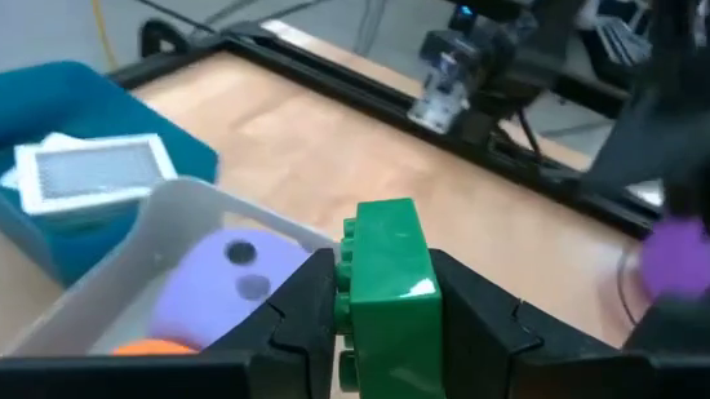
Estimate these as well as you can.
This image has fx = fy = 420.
Operator: Say how much deeper the purple die at (x=230, y=275) sits than the green brick at (x=387, y=282).
Robot: about 5.1 inches
Operator: Compared with the surface at (x=504, y=112), is the surface at (x=387, y=61) farther from the camera?
Robot: yes
Operator: What's the depth of the white tile at (x=94, y=165) in this frame?
Robot: about 10.8 inches
Operator: How much more distant than the surface at (x=528, y=265) is the surface at (x=114, y=49)?
Robot: about 68.1 inches
Operator: Between the surface at (x=518, y=315) and the surface at (x=173, y=350), which is at greater depth?
Robot: the surface at (x=173, y=350)
Operator: So how far is the purple die at (x=230, y=275) from the white tile at (x=94, y=165)?
Robot: about 5.6 inches
Operator: Checking: how far is the surface at (x=462, y=8) from my camera right now?
Robot: about 33.4 inches
Operator: Between the green brick at (x=387, y=282) and the surface at (x=518, y=315), how far is it?
Robot: about 1.0 inches
